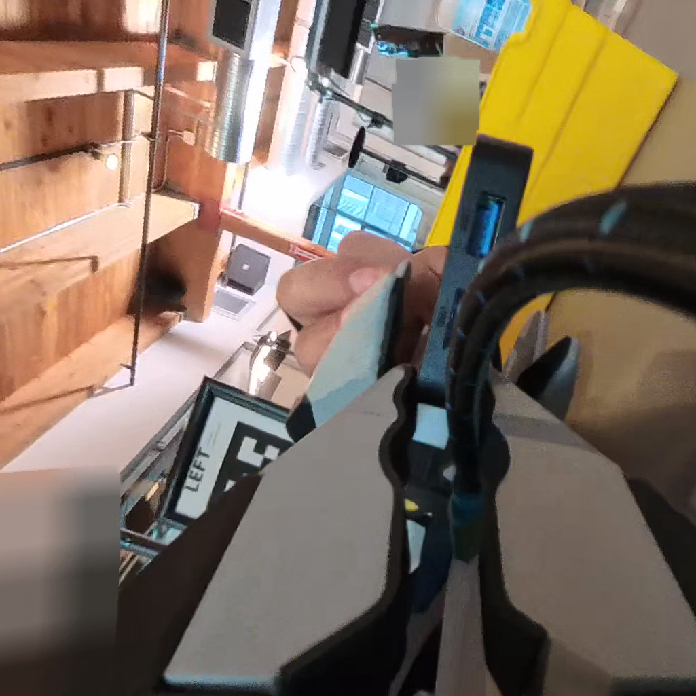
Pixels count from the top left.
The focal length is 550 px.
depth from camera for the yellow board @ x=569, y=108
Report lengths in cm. approximately 33.5 centimetres
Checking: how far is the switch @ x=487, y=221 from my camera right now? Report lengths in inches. approximately 4.9 inches
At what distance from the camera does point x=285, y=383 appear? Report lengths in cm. approximately 351.8 centimetres
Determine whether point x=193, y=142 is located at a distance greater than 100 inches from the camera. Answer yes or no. yes
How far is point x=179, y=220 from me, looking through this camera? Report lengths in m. approximately 5.499 metres
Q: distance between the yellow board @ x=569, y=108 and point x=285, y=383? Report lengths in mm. approximately 3242 millimetres
